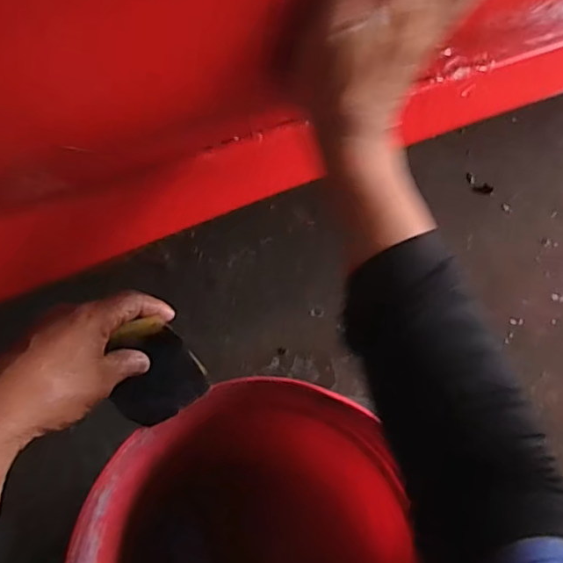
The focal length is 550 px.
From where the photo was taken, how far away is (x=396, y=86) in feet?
1.05

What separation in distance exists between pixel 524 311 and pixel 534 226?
0.17 m

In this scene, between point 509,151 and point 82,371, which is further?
point 509,151

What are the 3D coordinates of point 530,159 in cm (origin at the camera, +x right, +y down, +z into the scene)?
(50.1, -24.7, 109.1)

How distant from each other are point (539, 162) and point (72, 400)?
3.384 feet

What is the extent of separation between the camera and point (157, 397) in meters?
0.45

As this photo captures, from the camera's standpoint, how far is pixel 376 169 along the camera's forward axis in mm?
322

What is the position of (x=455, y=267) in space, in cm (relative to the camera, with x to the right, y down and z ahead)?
(10.1, -0.9, 32.0)

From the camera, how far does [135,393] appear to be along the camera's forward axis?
43.7cm

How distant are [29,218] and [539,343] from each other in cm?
83.1

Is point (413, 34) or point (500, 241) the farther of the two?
point (500, 241)

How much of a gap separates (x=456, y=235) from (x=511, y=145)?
0.26 meters

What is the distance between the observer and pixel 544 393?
2.969 feet

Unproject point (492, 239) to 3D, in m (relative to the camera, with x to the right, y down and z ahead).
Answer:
(0.391, -0.079, 1.013)

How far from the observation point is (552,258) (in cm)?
98.8

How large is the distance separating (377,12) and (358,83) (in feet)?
0.12

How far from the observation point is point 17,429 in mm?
335

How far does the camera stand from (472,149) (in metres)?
1.09

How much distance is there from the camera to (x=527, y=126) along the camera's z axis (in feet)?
3.68

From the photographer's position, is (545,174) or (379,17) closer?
(379,17)

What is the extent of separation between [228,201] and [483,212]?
27.77 inches

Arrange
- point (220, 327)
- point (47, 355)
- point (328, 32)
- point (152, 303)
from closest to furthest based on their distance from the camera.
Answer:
point (328, 32), point (47, 355), point (152, 303), point (220, 327)

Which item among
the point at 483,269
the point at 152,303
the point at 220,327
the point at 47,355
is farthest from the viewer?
the point at 483,269
